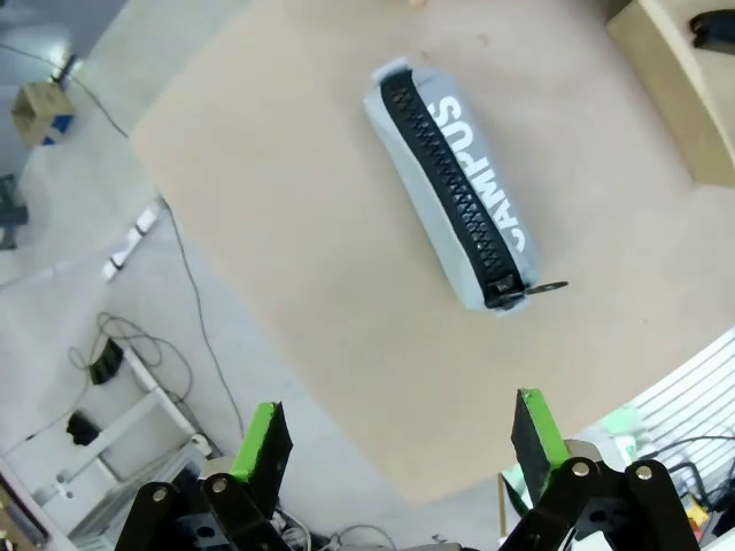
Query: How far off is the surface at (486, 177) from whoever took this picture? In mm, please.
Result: 345 mm.
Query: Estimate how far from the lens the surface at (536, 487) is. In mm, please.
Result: 105 mm.
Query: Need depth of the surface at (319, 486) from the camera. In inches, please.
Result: 63.7 in.
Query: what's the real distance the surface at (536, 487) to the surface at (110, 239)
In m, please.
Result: 1.845 m.
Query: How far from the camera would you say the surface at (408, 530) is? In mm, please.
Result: 1603 mm.
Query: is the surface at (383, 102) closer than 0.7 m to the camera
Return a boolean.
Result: True
